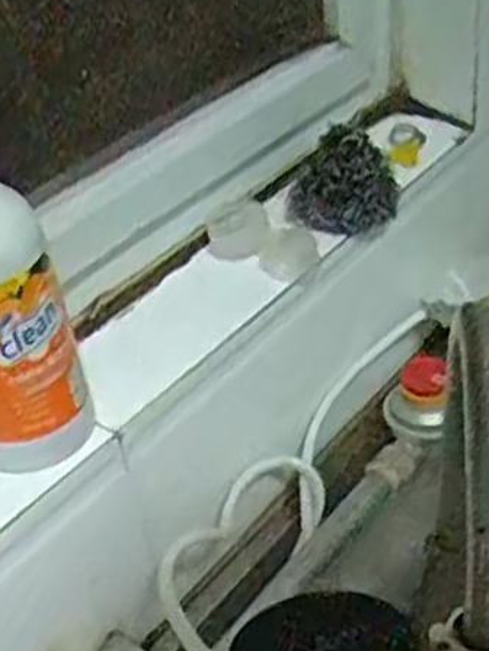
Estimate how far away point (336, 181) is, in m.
0.608
